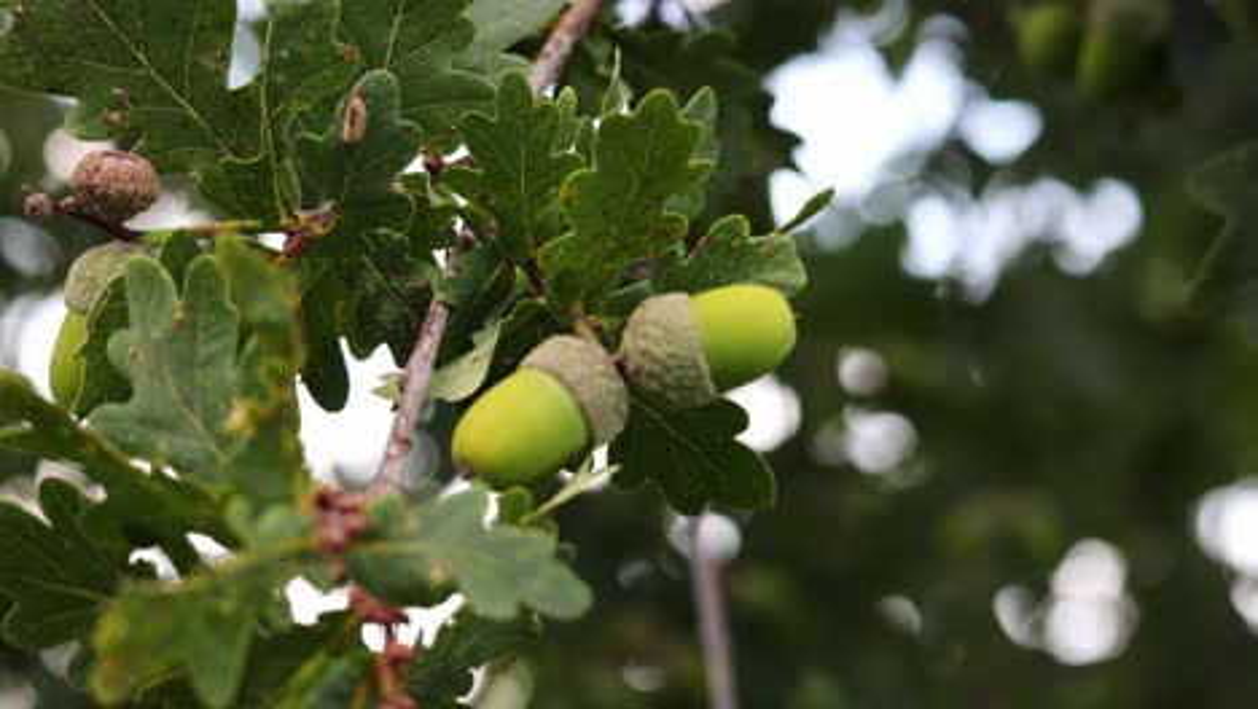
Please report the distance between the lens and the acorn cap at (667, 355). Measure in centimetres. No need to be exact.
40 centimetres.
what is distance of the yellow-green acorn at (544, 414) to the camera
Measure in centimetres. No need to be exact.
39 centimetres.
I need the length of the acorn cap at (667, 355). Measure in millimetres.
16 millimetres.
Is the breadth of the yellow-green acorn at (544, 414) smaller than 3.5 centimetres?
Yep.
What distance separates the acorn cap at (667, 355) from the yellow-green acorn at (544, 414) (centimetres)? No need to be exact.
2 centimetres.
